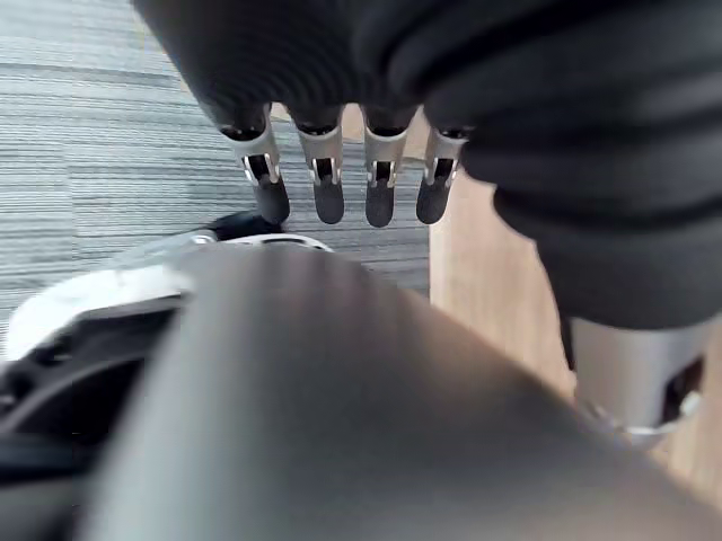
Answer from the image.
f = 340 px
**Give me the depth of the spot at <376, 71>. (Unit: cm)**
5.8 centimetres.

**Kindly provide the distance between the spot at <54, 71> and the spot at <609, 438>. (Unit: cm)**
Straight line: 70.2 centimetres.

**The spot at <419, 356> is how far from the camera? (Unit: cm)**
8.4 centimetres or so.

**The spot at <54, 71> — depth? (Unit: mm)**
Close to 465 millimetres.

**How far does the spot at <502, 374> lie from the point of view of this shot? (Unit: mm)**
Close to 81 millimetres.

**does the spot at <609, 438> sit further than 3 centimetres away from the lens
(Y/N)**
Y

